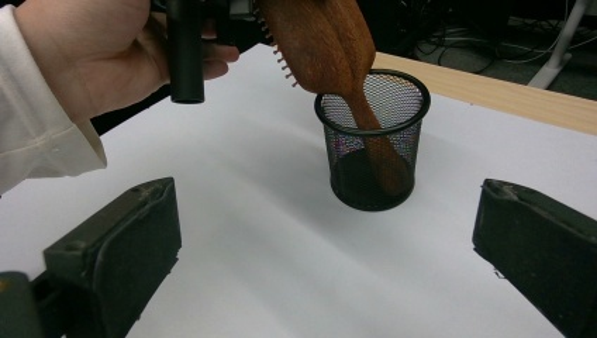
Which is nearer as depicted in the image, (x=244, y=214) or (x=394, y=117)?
(x=394, y=117)

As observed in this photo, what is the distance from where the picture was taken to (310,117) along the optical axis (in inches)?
15.84

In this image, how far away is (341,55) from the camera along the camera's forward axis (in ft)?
0.786

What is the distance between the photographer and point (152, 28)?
22.8cm

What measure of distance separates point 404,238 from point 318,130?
17.4 cm

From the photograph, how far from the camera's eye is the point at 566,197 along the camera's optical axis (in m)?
0.260

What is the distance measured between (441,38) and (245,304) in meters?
1.910

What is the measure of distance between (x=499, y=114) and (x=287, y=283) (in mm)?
297

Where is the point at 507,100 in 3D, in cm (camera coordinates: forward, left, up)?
(38.7, -26.7, 8.7)

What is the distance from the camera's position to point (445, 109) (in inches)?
14.45

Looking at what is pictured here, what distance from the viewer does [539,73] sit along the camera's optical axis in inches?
52.72

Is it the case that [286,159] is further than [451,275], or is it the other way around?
[286,159]

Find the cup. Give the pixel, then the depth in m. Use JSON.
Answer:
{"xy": [371, 141], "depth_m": 0.224}

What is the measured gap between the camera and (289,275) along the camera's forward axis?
25.7 centimetres

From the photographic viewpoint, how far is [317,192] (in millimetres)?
313

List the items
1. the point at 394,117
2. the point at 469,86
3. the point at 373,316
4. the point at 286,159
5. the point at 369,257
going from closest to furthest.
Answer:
the point at 373,316 → the point at 369,257 → the point at 394,117 → the point at 286,159 → the point at 469,86

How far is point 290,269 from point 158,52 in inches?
7.95

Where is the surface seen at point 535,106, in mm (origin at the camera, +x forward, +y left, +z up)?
(372, -292, 76)
